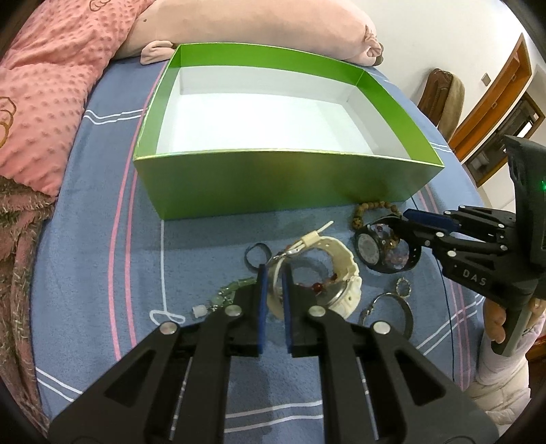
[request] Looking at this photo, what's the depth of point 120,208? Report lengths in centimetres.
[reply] 14.5
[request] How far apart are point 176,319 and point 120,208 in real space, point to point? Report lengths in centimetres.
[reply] 10.4
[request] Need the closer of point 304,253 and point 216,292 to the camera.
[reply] point 216,292
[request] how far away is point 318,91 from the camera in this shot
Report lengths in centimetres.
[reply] 27.6
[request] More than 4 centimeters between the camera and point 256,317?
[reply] yes
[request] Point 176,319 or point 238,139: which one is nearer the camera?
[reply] point 176,319
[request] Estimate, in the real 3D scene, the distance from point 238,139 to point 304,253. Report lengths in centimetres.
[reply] 13.1
